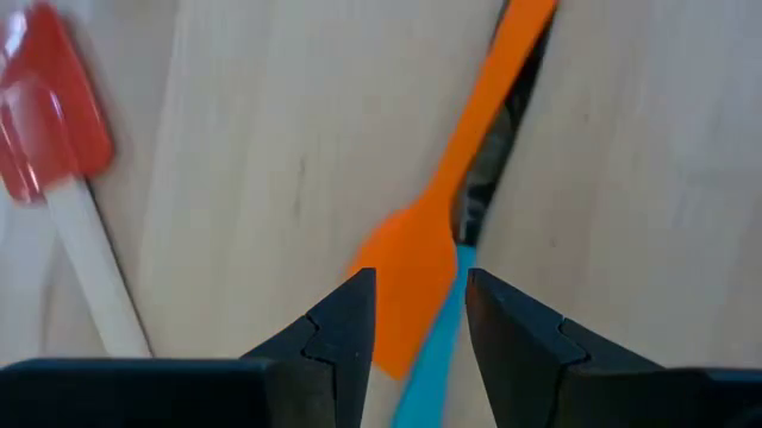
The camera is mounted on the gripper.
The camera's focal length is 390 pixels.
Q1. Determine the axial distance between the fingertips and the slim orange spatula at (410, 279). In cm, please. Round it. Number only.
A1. 3

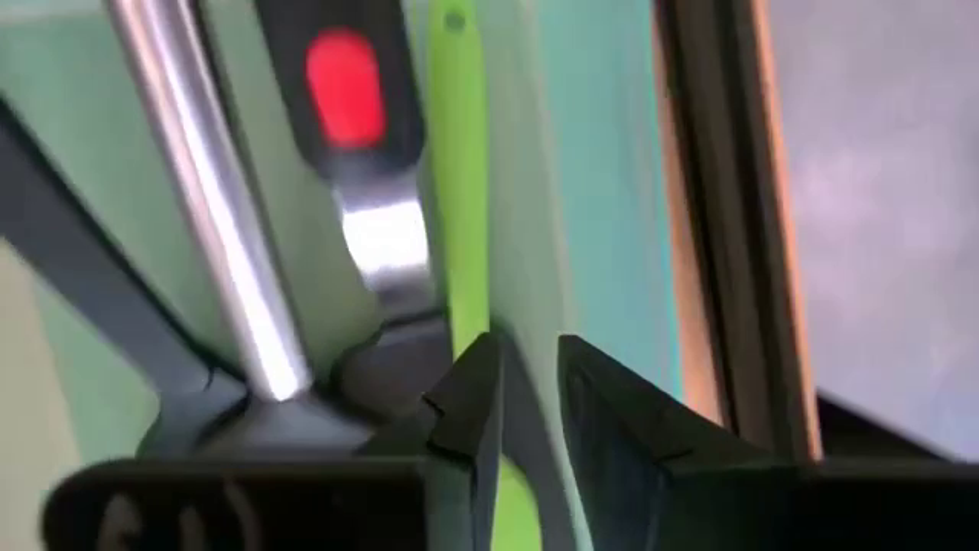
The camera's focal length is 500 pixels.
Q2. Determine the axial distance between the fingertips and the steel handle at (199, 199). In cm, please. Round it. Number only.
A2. 1

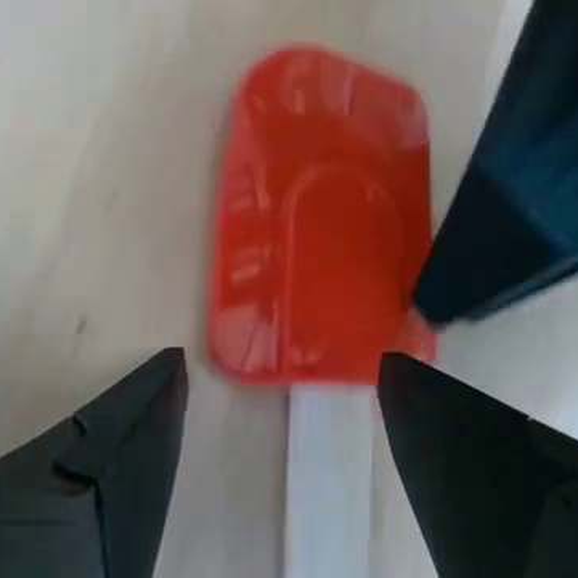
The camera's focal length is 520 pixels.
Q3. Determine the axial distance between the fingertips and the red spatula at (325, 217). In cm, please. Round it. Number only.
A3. 3

